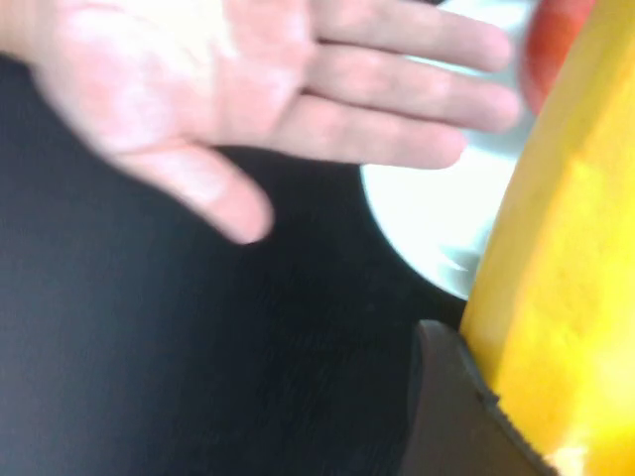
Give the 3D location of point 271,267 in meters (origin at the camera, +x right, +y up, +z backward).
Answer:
(-0.028, -0.010, -0.388)

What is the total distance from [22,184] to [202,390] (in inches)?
7.69

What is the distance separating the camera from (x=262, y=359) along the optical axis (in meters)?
0.40

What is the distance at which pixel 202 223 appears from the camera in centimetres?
39.7

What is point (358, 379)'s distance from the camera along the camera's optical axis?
38.0 centimetres

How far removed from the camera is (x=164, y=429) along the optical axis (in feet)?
1.38

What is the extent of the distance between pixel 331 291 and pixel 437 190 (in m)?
0.09

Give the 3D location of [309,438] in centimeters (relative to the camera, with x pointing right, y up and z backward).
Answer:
(-0.3, -12.1, -39.0)

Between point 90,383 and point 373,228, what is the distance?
0.771 feet

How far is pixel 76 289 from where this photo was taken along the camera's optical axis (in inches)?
17.02

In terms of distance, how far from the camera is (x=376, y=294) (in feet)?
1.22

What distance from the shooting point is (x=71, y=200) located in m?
0.42

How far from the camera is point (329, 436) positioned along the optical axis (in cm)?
38.7

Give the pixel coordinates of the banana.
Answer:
(556,278)

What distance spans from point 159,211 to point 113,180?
0.131 ft
